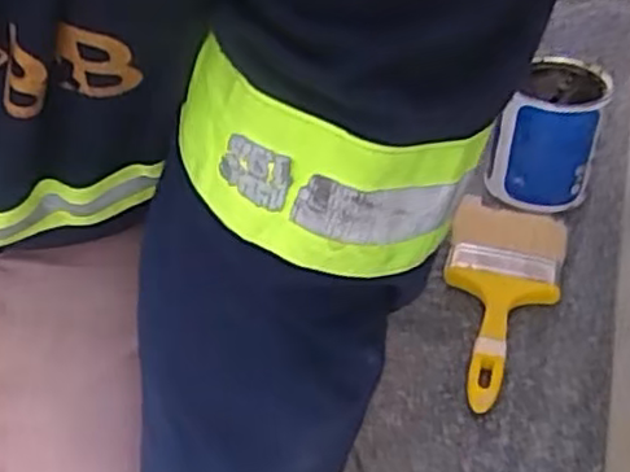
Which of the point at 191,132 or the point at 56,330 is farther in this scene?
the point at 56,330

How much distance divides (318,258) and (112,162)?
0.112m

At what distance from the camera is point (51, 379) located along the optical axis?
35.9 cm

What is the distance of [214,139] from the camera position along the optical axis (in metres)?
0.235

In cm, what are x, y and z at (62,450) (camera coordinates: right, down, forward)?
(-10.7, 9.1, 34.3)

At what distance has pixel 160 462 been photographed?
1.022 feet

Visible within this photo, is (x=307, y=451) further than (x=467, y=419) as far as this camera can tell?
No

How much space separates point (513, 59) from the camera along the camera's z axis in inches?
9.51

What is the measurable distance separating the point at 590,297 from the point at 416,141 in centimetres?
54.6

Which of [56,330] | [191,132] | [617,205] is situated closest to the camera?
[191,132]

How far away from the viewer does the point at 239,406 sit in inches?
10.82

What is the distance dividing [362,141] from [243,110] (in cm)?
3.4

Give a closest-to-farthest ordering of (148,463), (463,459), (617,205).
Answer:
(148,463)
(463,459)
(617,205)

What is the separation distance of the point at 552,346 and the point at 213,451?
0.447 metres

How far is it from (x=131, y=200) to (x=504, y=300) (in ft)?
1.368

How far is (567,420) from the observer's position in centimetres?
61.2

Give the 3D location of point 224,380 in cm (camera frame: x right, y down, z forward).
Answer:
(-3.0, 4.8, 26.9)

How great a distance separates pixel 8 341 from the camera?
0.376 m

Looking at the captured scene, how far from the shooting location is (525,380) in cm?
64.5

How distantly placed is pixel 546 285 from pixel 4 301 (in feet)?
1.519

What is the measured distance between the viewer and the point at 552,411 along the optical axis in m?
0.619

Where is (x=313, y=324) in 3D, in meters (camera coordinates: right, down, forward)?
(-0.001, 0.028, 0.261)

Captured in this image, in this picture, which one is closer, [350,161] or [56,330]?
[350,161]
